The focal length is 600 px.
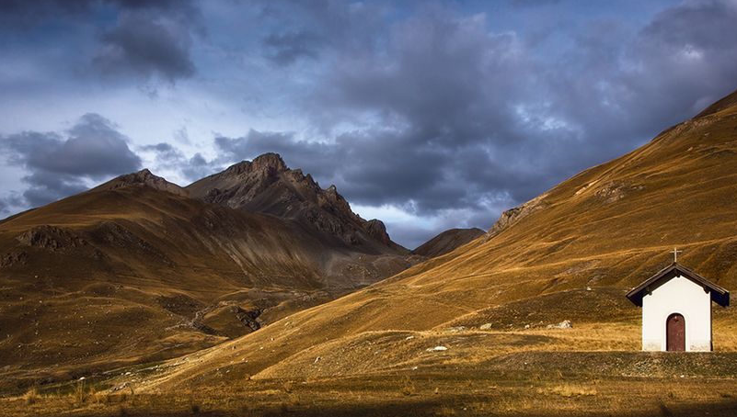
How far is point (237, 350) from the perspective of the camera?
239ft

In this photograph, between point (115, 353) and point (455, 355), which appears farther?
point (115, 353)

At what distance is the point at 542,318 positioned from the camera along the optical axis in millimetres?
60300

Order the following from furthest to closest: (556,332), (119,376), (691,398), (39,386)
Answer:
(119,376) → (556,332) → (39,386) → (691,398)

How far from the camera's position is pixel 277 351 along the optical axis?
6652 cm

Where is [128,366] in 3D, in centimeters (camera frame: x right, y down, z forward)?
(-3028, 2003, 7522)

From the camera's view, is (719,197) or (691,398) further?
(719,197)

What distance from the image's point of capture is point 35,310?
3120cm

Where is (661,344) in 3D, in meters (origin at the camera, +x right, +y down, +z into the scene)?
(19.51, 9.11, 39.66)

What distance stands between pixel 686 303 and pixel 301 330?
47.9m

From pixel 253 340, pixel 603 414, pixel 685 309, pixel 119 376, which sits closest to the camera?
pixel 603 414

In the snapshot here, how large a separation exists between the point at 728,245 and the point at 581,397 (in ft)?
160

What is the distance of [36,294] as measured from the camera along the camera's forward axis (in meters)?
31.9

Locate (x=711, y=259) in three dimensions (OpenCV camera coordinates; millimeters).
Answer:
(35065, 5222, 60838)

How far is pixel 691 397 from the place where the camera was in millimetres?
22456

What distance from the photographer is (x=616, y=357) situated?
115 ft

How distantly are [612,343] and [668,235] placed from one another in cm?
4089

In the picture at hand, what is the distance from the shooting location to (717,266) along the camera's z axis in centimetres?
5965

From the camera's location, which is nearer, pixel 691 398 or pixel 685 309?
pixel 691 398

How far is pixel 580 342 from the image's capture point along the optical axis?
4266 centimetres

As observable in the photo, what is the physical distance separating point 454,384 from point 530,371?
629 centimetres

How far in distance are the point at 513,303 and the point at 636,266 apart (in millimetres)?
15357

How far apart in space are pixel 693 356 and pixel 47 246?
1944 inches
